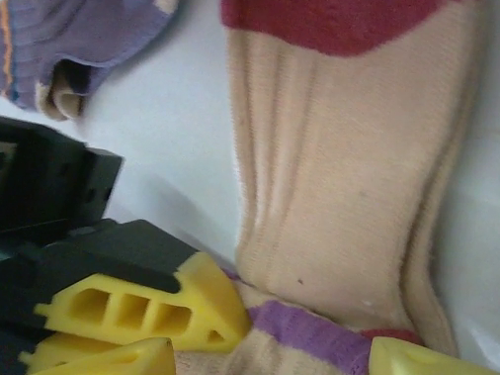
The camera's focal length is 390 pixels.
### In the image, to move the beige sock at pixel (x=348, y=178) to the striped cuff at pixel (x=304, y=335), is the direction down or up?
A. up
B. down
B

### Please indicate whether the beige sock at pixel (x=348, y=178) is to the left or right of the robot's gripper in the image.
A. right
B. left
A

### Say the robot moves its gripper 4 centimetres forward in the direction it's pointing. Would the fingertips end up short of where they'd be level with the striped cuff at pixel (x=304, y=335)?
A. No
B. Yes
A

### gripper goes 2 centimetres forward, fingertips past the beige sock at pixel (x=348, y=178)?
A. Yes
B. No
B

